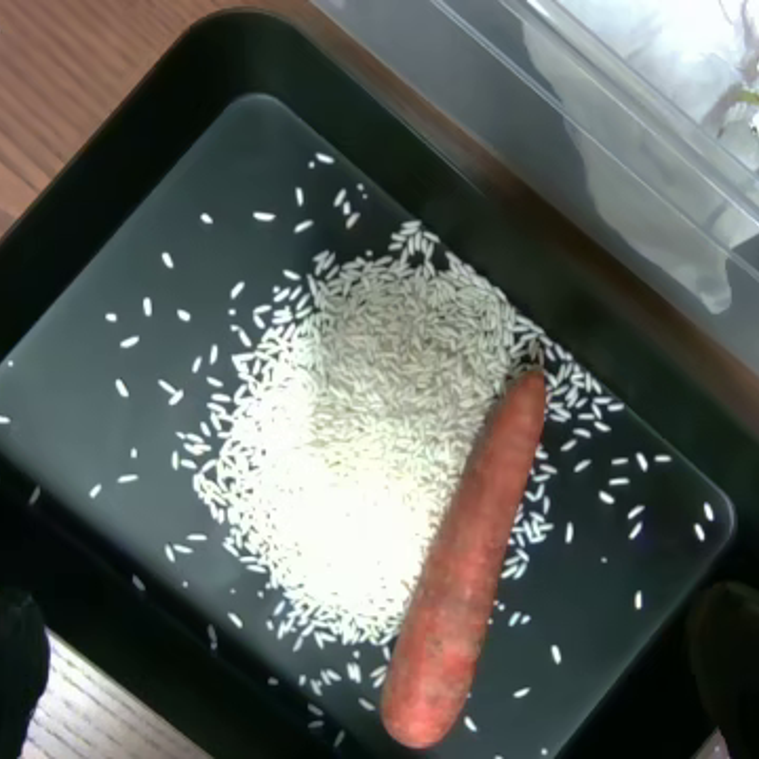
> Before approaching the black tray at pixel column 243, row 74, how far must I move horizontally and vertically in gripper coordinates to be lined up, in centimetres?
Move the gripper 4.1 cm left and 6.4 cm up.
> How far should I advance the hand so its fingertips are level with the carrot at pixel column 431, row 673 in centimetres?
That'd be 8.7 cm.
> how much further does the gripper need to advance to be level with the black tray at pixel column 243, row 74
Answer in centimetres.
That'd be 18.4 cm.
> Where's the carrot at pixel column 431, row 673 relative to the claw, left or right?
Should be right.
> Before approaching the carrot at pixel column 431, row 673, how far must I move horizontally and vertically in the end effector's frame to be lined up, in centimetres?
Aligning the claw with the carrot at pixel column 431, row 673 in the gripper frame takes 2.3 cm right and 11.1 cm down.
